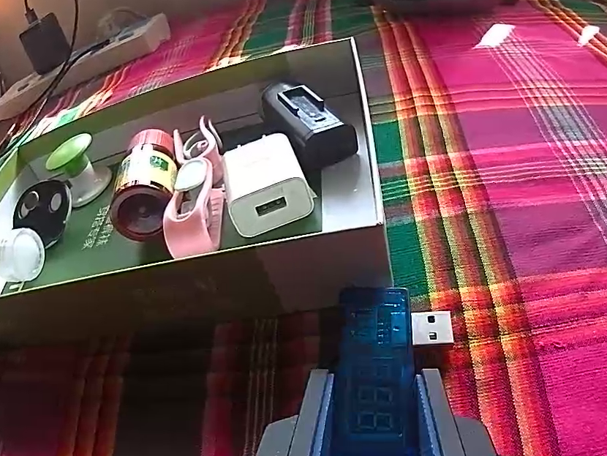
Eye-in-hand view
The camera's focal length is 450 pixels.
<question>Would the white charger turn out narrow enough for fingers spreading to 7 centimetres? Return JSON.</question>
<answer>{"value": true}</answer>
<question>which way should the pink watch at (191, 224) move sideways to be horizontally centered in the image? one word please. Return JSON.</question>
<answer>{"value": "right"}</answer>
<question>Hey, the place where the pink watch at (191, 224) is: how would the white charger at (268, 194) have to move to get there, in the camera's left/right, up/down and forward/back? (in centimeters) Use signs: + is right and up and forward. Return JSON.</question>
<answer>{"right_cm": -3.0, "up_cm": -1.2, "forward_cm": -0.6}</answer>
